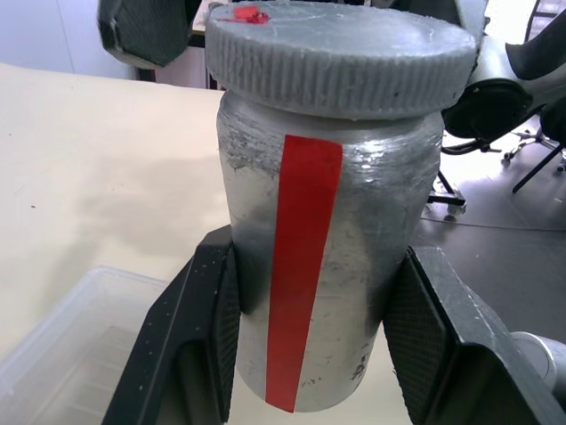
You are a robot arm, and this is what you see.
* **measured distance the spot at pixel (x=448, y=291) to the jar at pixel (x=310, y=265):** 0.026 m.
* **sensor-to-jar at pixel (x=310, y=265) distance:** 0.067 m.
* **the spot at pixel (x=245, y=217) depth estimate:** 0.069 m.
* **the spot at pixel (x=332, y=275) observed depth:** 0.068 m.
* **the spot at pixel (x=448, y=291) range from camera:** 0.065 m.
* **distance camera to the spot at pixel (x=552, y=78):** 0.269 m.
